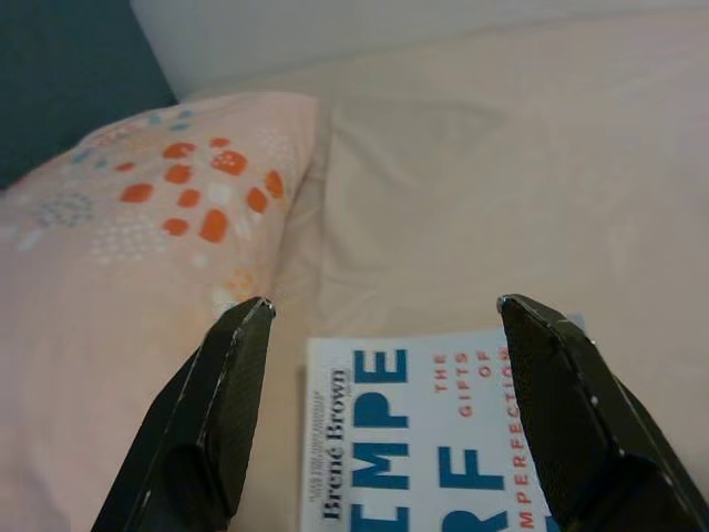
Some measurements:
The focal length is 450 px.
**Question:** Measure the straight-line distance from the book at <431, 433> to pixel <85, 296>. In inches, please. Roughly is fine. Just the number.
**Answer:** 10

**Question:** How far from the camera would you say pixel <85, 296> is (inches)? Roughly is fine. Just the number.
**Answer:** 13

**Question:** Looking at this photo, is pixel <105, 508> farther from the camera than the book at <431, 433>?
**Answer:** no

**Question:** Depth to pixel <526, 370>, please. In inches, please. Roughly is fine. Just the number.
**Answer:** 4

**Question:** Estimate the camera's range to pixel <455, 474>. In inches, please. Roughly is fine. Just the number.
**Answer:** 11

